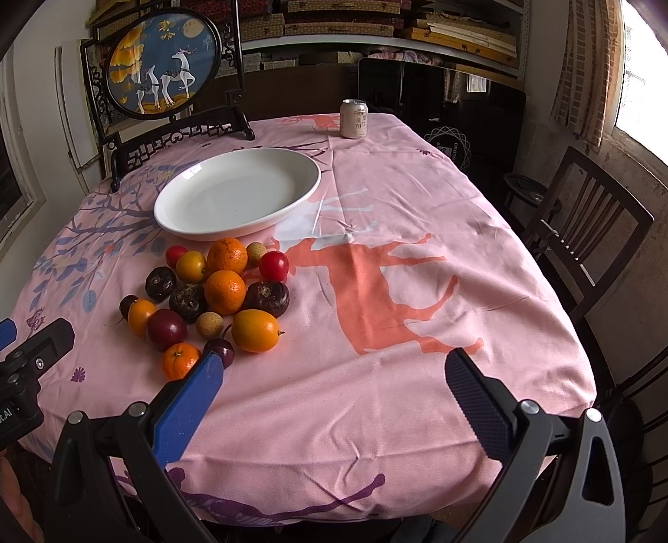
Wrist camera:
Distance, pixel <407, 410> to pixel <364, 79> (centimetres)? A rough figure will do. 129 cm
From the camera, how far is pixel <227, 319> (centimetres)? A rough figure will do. 23 cm
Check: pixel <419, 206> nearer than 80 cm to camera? yes
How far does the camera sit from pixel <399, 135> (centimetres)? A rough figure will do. 58 cm
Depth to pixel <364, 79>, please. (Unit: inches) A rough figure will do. 39 in
